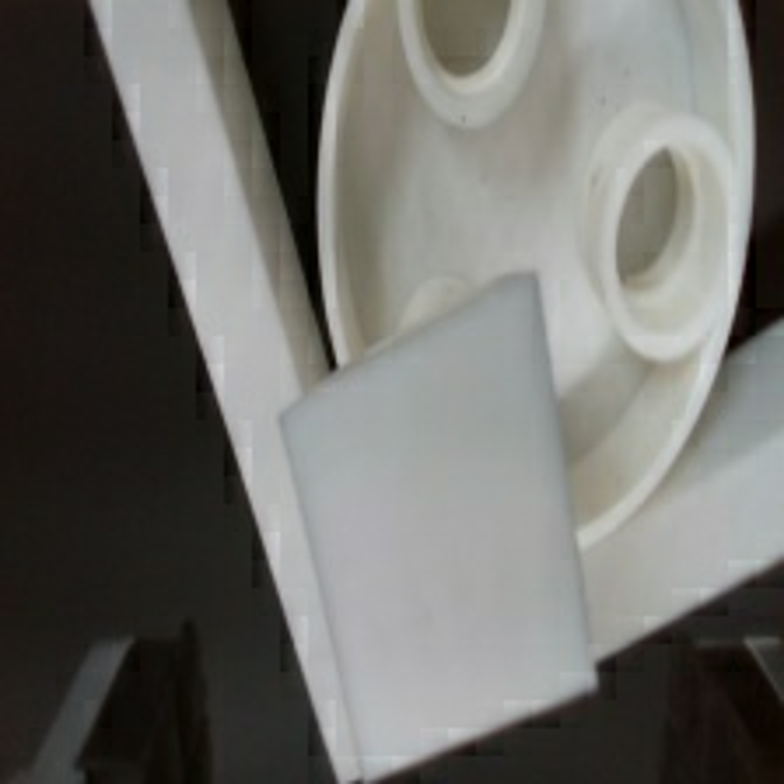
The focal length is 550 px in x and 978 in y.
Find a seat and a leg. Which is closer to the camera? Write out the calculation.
Seat: pixel (526, 176), depth ≈ 14.9 cm
Leg: pixel (439, 544), depth ≈ 7.7 cm
Depths: 7.7 < 14.9
Answer: leg
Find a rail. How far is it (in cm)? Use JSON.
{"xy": [218, 246], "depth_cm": 13.2}
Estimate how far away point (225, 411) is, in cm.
14.1
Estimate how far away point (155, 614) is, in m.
0.189
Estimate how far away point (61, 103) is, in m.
0.155
